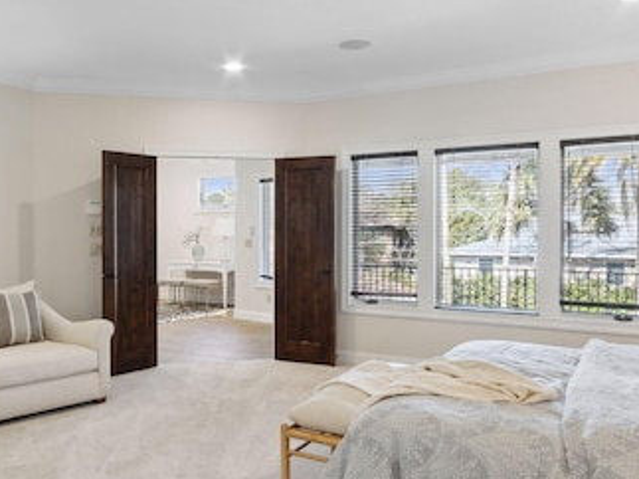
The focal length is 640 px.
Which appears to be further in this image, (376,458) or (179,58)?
(179,58)

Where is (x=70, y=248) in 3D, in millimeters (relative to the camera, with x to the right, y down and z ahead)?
(-2356, 82, 5748)

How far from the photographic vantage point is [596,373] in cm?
286

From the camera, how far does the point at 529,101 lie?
5.69 meters

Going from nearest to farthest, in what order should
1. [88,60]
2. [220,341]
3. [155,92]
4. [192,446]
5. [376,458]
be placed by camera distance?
[376,458] < [192,446] < [88,60] < [155,92] < [220,341]

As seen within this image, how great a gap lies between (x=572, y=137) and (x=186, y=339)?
15.1 ft

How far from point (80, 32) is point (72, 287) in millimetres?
2458

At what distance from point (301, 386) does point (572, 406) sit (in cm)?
323

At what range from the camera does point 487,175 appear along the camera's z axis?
593 cm

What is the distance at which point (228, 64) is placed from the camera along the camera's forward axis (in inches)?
211

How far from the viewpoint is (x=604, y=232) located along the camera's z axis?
18.0 feet

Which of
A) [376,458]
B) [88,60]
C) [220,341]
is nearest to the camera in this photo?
[376,458]

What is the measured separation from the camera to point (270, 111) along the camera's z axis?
6.50 meters

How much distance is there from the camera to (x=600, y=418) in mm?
2230

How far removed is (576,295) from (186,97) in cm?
392

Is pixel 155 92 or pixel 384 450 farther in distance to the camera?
pixel 155 92

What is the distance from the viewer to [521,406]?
8.14 feet

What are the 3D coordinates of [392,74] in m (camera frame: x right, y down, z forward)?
(0.63, -1.49, 5.92)

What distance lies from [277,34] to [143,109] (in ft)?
6.49

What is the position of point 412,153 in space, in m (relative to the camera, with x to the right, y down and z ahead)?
(0.83, -0.80, 6.14)

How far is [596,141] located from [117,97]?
13.7ft

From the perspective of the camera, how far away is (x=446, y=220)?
20.0 feet

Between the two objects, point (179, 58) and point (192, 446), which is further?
point (179, 58)
